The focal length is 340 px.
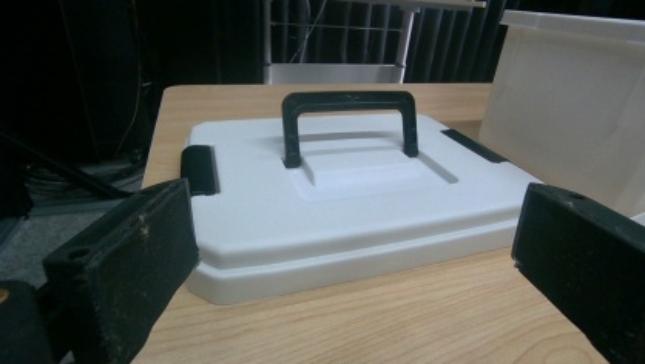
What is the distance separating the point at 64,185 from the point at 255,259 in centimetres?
156.3

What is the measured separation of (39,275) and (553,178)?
1.292 meters

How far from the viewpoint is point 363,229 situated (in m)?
0.174

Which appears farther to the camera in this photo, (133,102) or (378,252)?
(133,102)

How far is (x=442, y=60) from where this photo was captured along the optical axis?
5.793 ft

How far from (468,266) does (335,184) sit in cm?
9.4

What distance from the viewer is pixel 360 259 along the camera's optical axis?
173mm

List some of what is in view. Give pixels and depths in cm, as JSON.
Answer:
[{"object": "lid", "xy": [334, 205], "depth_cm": 19.1}]

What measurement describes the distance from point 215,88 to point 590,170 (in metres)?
0.457

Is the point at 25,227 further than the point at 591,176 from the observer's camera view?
Yes

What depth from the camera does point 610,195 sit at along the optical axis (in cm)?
23.9

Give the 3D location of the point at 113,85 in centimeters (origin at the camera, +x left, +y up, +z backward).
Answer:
(89.4, 41.2, -142.2)

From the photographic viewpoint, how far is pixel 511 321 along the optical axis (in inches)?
6.38

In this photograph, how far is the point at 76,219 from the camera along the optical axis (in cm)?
122.4

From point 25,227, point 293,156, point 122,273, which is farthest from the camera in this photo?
point 25,227

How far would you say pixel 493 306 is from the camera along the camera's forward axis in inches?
6.67

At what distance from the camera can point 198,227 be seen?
0.165 m

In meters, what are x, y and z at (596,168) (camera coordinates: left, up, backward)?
(-0.203, 0.010, -0.247)
